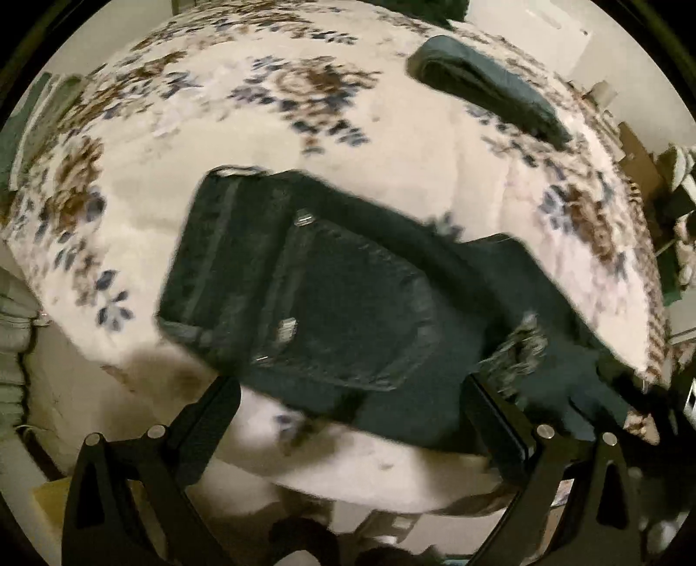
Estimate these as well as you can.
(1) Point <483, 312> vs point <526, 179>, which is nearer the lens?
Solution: Point <483, 312>.
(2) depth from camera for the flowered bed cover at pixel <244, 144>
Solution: 21.8 cm.
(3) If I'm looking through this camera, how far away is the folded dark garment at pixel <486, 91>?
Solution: 25.6 cm.
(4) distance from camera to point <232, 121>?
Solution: 22.2 cm.
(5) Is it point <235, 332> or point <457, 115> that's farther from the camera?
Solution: Point <457, 115>.
